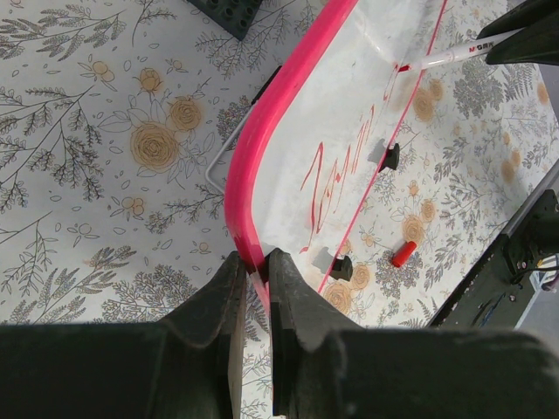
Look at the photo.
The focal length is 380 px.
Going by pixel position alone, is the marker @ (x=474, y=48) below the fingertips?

nope

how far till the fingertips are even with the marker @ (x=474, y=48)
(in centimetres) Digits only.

15.8

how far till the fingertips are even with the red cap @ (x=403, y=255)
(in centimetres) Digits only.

16.6

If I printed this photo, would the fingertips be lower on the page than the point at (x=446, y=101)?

yep

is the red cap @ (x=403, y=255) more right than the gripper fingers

yep

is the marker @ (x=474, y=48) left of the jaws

nope

